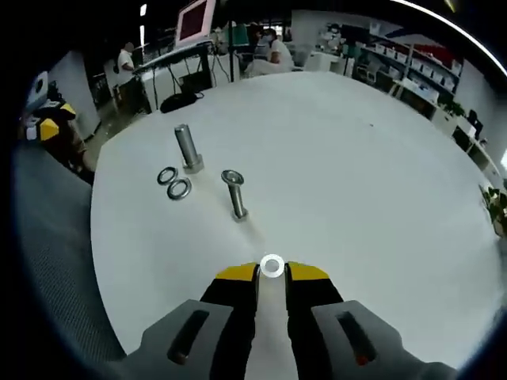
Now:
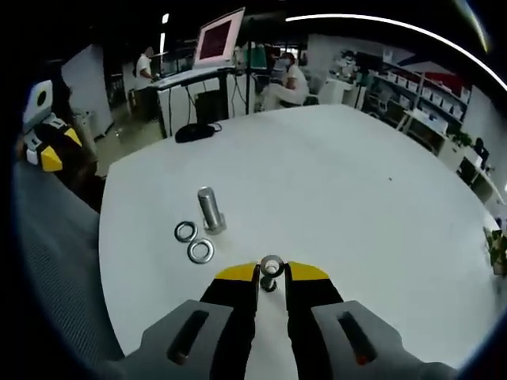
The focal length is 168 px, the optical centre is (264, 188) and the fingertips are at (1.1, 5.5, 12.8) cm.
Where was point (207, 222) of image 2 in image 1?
[186, 160]
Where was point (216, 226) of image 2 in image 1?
[194, 162]
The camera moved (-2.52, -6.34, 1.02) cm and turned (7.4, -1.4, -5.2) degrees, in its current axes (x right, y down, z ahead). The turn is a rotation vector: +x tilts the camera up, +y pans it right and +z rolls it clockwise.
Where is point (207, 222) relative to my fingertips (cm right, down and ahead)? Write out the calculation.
In image 1: (186, 160)
Lens distortion: too large to triangulate
Depth by eye ≈ 20.6 cm
Right of the camera ≈ -7.4 cm
Down from the camera ≈ 4.3 cm
From the fingertips = (right, down, depth) - fingertips = (-7.4, 4.3, 20.6) - (1.1, 5.5, 12.8) = (-8.5, -1.2, 7.8) cm
Would the fingertips close on that exact spot? no
